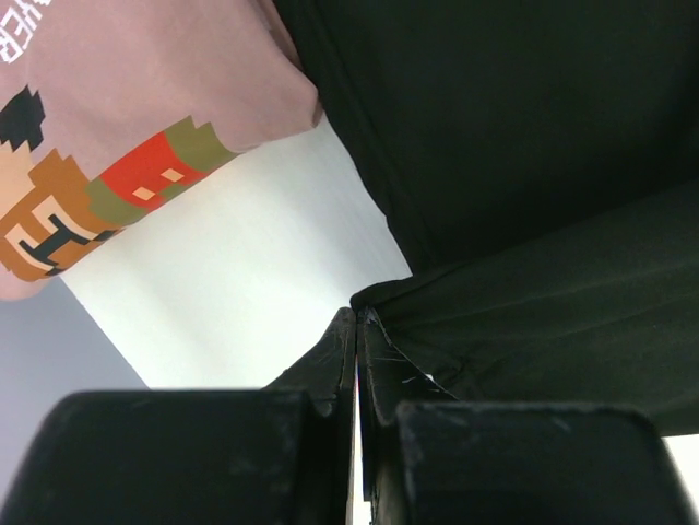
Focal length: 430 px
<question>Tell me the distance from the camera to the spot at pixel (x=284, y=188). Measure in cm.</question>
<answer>19.5</answer>
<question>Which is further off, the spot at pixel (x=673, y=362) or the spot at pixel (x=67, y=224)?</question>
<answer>spot at pixel (x=67, y=224)</answer>
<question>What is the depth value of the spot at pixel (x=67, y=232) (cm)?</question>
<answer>21.1</answer>
